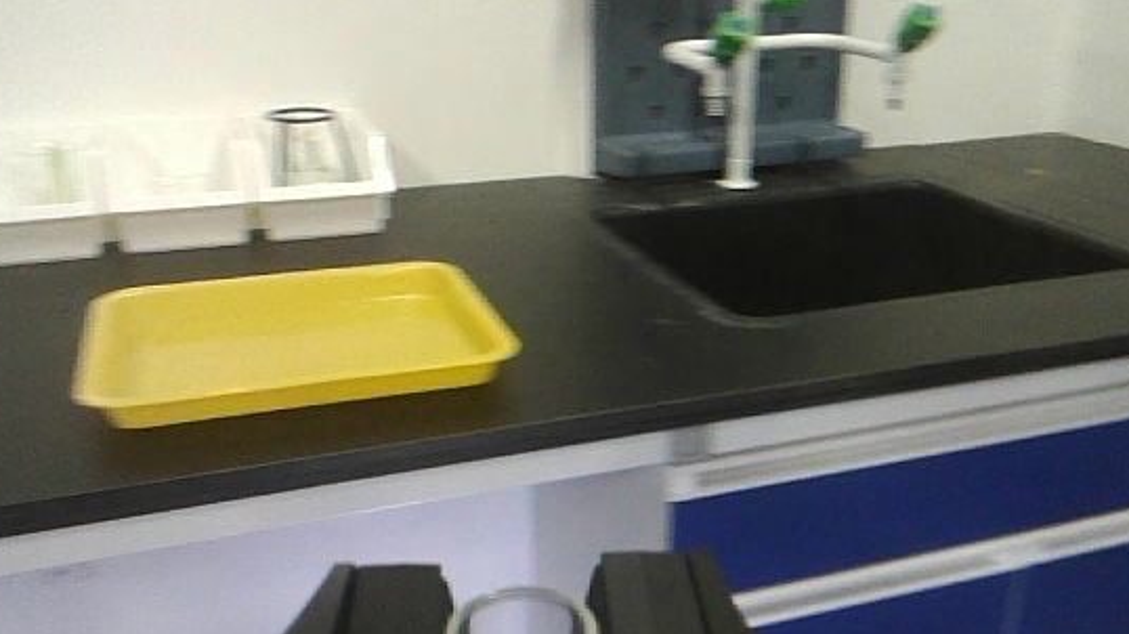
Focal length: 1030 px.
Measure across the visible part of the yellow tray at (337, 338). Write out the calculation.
True size ~ 34.5 cm
Opposite edges: (79, 362), (501, 323)
Size in the image = sqrt((501 - 79)**2 + (362 - 323)**2) = 424 px
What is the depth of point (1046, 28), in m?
1.73
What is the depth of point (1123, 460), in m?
1.03
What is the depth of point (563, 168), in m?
1.55
